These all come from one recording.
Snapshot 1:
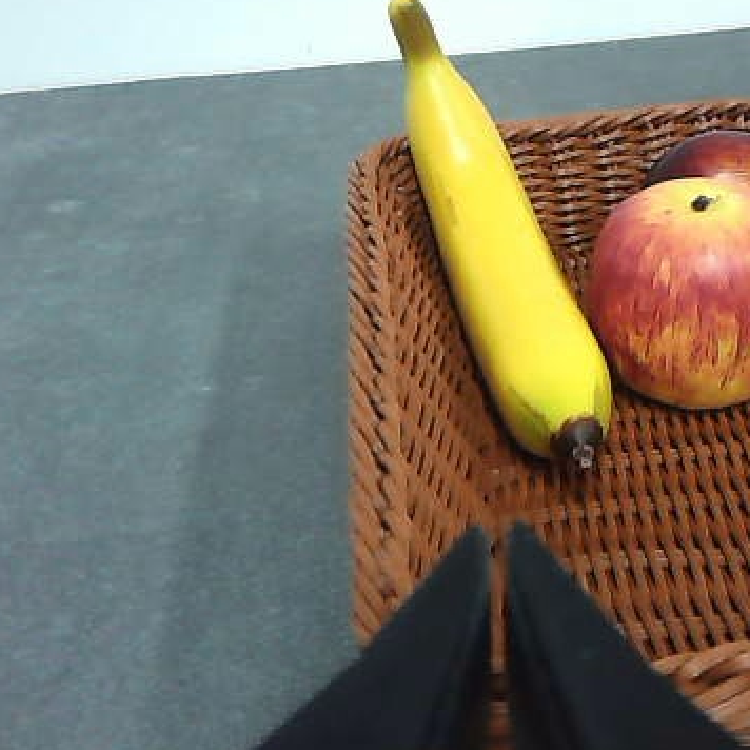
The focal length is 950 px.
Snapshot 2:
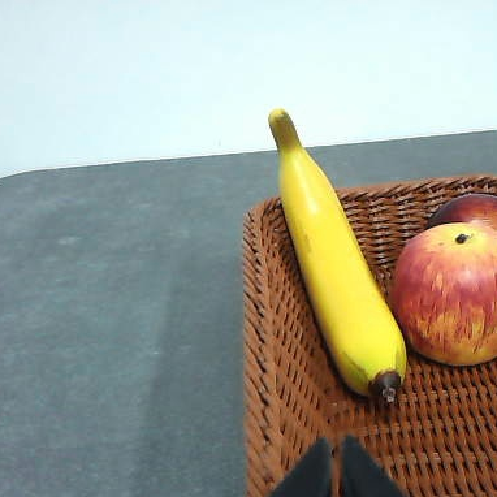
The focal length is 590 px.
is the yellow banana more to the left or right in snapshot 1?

right

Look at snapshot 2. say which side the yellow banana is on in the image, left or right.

right

